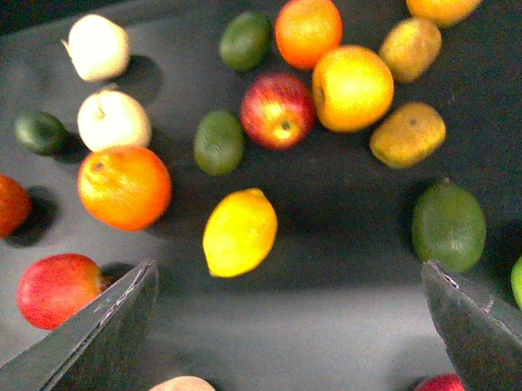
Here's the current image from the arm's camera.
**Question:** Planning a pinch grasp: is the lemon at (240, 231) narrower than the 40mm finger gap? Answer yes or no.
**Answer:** No.

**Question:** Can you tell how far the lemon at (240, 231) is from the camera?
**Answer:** 29.9cm.

